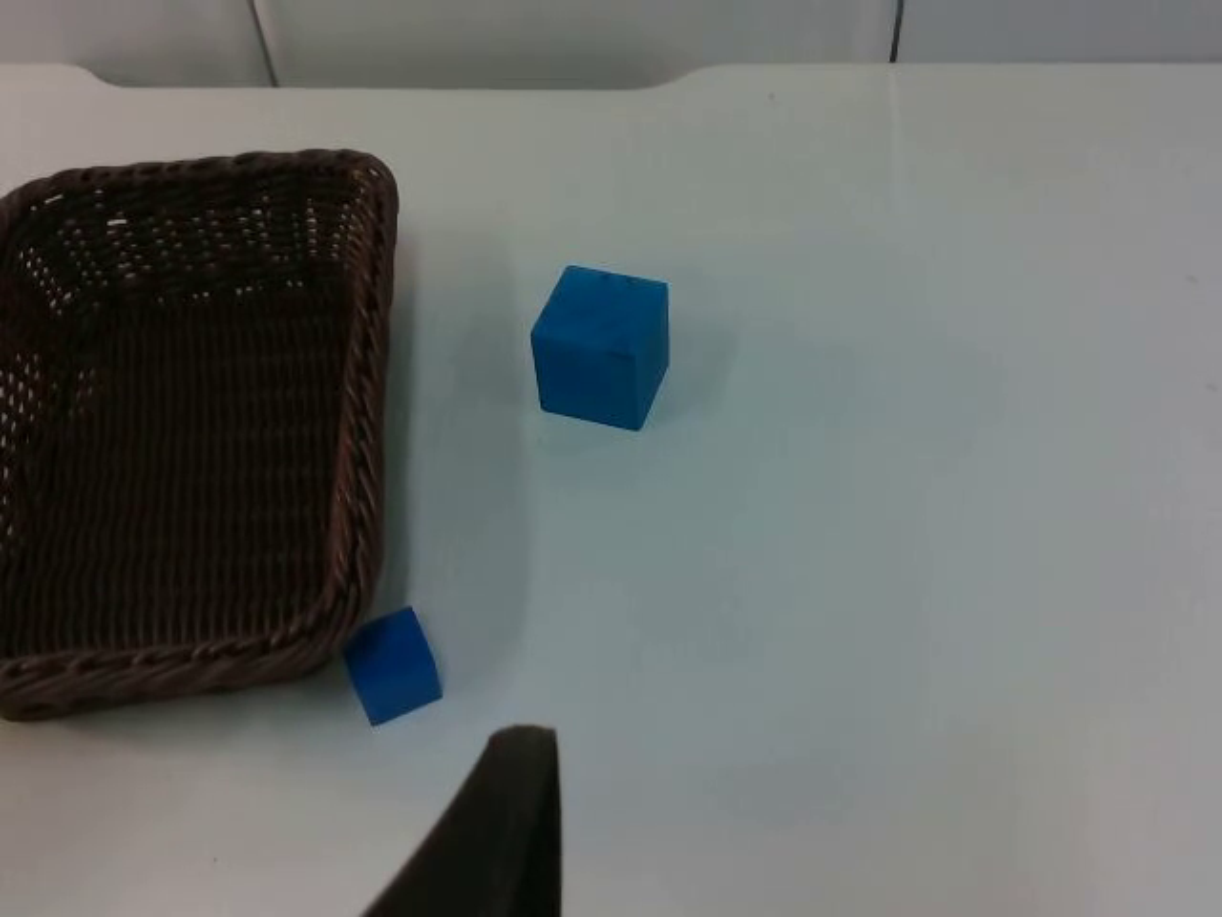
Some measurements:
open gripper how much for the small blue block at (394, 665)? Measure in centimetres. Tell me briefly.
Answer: About 3 centimetres, judging by the image.
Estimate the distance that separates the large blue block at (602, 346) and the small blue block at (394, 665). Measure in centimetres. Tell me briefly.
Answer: Somewhere around 16 centimetres.
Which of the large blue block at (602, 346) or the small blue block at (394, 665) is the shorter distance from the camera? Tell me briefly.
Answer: Closer: the small blue block
